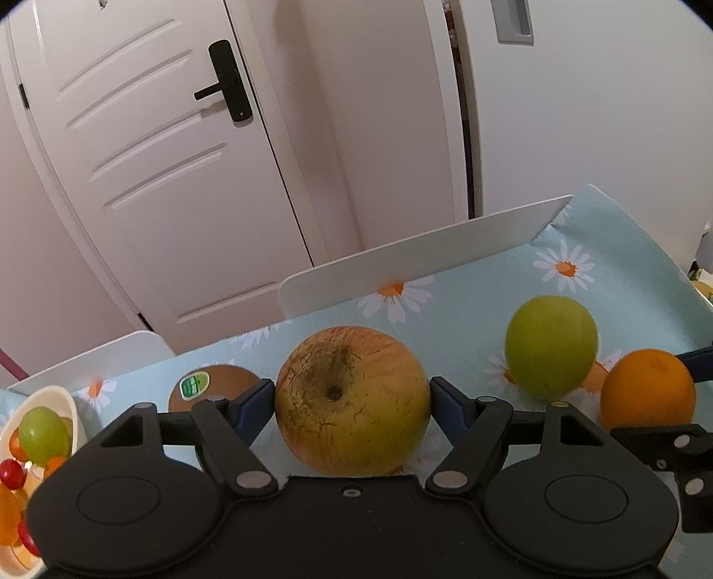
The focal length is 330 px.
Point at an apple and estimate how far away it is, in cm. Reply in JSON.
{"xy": [352, 394], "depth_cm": 12.1}
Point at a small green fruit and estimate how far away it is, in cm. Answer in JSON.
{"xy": [551, 338], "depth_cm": 13.9}
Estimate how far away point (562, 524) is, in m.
0.041
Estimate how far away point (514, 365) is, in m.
0.155
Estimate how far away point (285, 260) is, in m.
1.207
